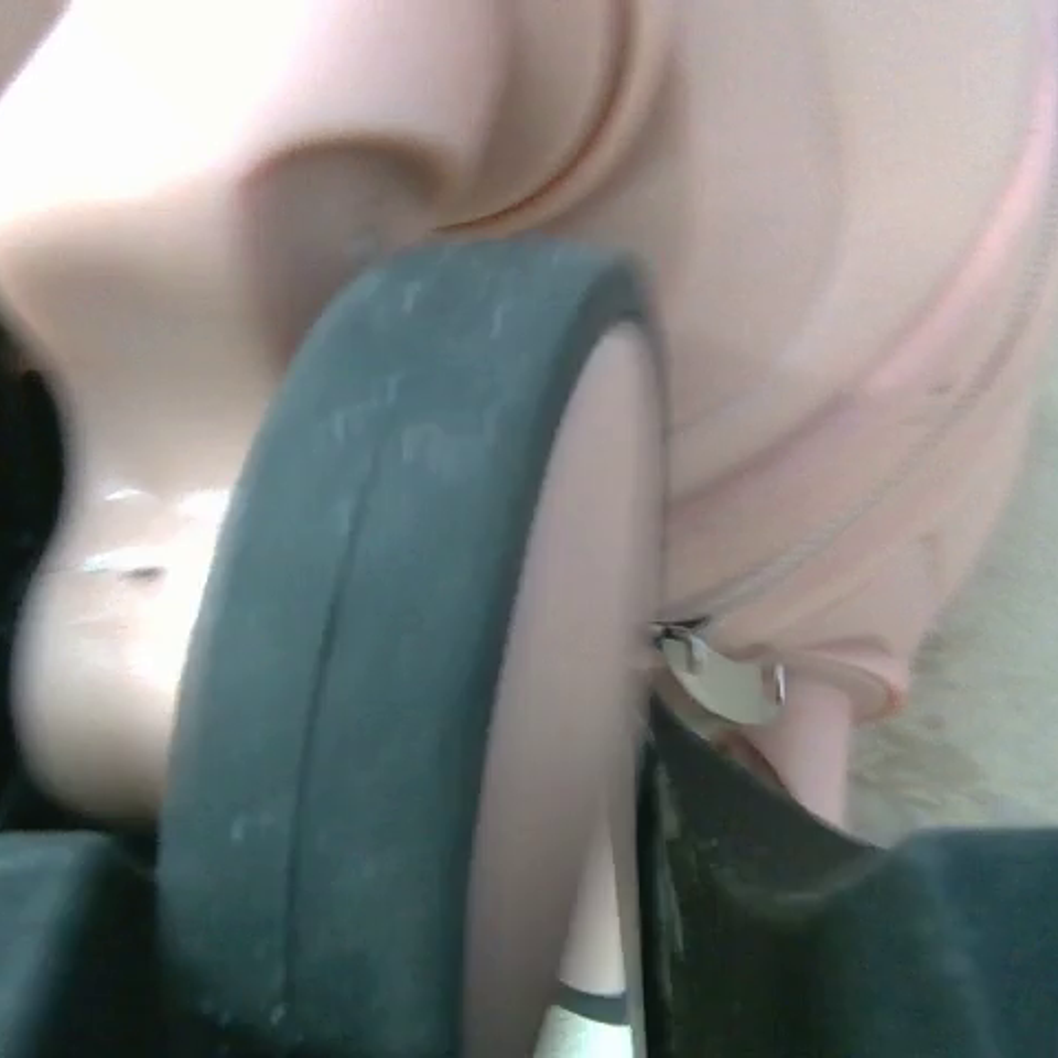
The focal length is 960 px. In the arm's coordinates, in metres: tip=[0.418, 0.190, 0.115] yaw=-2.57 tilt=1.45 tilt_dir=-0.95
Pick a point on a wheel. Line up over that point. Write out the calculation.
Wheel: pixel (411, 721)
Spot straight below the gripper: (693, 880)
Offset right in the picture: about 0.031 m, after correcting for the viewing angle (in raw pixels, the point is left of the landing spot)
Offset up in the picture: about -0.045 m, after correcting for the viewing angle (in raw pixels, the point is above the landing spot)
Picture right, in the arm's axes = (cos(yaw), sin(yaw)) = (cos(-2.57), sin(-2.57)) = (-0.841, -0.541)
Picture up, in the arm's axes = (-sin(yaw), cos(yaw)) = (0.541, -0.841)
Move = offset right * picture right + offset up * picture up = 0.031 * (-0.841, -0.541) + (-0.045) * (0.541, -0.841) = (-0.050, 0.021) m
Goal = tip + move = (0.418, 0.190) + (-0.050, 0.021) = (0.368, 0.211) m
Length of the move = sqrt((-0.050)^2 + 0.021^2) = 0.054 m
Lined up before the move (within 0.02 m)? 0.054 >= 0.02, so no
